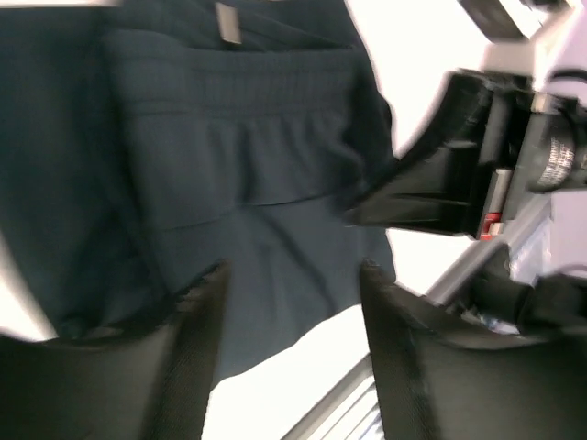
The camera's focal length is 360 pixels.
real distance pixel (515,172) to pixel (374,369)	16.0 centimetres
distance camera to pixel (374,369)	11.8 centimetres
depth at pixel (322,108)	29.5 centimetres
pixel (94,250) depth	21.2 centimetres
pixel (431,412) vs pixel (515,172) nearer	pixel (431,412)
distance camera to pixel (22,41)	18.3 centimetres
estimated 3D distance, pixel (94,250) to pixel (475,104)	24.2 centimetres
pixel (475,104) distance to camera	21.1 centimetres
